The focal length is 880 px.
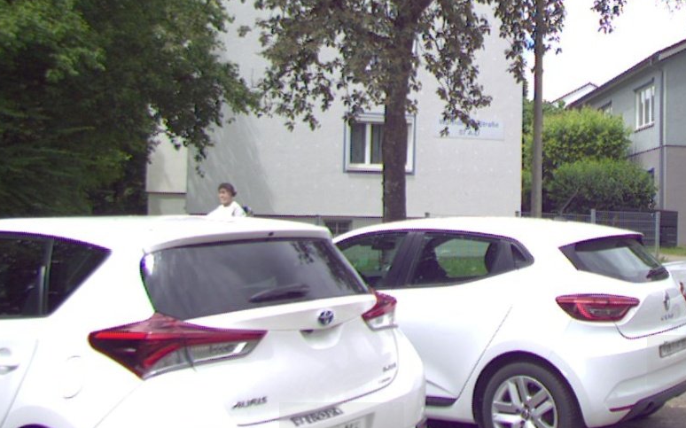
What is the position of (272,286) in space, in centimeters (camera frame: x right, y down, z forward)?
(-27, 28, 364)

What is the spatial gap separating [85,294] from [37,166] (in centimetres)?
961

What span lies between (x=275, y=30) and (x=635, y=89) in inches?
1154

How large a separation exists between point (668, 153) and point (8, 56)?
24304 millimetres

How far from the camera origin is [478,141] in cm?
2388

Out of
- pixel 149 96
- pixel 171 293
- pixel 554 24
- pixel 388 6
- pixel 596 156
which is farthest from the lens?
pixel 596 156

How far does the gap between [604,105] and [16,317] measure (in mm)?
38693

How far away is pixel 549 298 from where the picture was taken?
198 inches

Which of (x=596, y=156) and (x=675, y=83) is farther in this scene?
(x=596, y=156)

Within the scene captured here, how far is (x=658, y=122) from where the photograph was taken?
3204 centimetres

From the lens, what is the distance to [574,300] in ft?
15.9

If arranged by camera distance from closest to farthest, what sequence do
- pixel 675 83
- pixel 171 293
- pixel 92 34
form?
pixel 171 293
pixel 92 34
pixel 675 83

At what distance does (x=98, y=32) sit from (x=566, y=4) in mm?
6483

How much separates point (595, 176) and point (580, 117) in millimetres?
7825

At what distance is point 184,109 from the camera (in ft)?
44.6

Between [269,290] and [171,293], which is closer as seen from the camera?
[171,293]

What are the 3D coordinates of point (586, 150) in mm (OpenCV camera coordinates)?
(9646, -2405, 33736)

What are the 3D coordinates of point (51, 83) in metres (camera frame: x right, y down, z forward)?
(-3.93, -1.74, 12.76)

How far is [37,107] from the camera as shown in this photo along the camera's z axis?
12.7 m

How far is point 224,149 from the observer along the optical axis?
23163mm

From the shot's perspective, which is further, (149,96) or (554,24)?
(149,96)

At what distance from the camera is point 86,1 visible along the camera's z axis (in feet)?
48.7

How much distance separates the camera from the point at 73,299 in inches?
145
